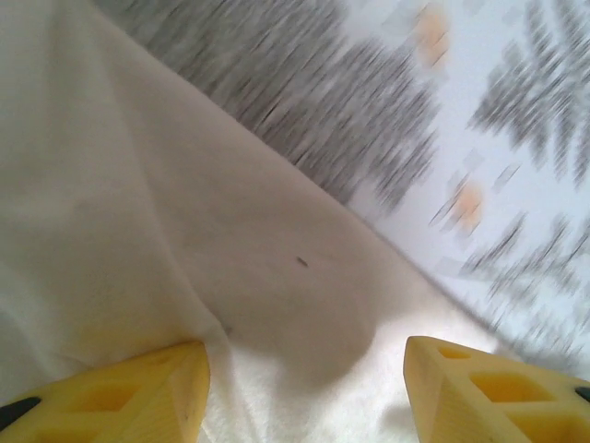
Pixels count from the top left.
In the gripper's own frame, where vertically is the cream cloth at column 184, row 231 compared with the gripper's line of pointing? No need to be exact.

30 mm up

